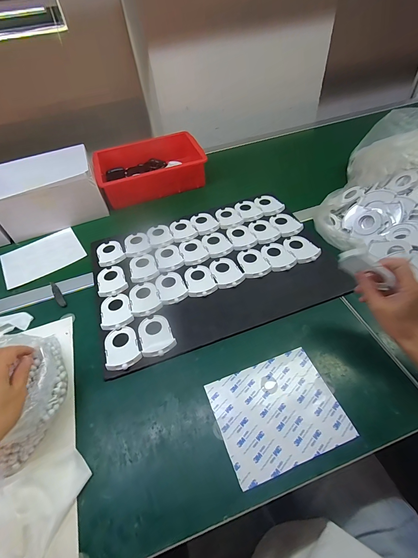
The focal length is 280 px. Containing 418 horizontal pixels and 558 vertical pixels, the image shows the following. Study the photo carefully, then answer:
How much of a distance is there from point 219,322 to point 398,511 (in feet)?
1.335

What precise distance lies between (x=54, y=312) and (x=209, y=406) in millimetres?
359

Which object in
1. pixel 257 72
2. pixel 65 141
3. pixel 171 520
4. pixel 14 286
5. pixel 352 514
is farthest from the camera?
pixel 65 141

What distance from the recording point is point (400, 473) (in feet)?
1.554

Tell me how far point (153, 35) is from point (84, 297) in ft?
3.719

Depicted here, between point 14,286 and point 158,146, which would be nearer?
point 14,286

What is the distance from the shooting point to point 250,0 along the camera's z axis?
3.402 ft

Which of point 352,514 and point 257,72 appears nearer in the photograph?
point 352,514

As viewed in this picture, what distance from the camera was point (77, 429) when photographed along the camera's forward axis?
0.411 metres

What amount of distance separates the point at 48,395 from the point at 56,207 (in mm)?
484

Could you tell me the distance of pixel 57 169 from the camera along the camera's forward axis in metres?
0.678

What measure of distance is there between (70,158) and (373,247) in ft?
2.393

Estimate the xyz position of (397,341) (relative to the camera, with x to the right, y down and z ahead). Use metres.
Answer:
(0.271, 0.090, 0.402)

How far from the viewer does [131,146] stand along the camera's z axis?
837 mm

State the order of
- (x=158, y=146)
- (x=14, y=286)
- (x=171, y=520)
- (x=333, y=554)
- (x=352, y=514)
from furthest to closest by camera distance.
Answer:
(x=158, y=146) > (x=14, y=286) > (x=352, y=514) > (x=333, y=554) > (x=171, y=520)

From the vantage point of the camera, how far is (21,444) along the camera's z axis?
1.245 feet

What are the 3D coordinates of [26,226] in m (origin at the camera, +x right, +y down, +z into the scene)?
(-0.457, -0.131, 0.700)

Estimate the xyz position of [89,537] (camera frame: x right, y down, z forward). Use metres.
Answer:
(-0.143, 0.308, 0.334)

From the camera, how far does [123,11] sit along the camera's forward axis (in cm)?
118.5

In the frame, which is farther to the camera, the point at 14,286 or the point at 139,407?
the point at 14,286

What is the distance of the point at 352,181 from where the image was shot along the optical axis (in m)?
0.705

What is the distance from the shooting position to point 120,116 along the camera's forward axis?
4.920 feet

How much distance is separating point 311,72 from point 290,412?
133.4cm
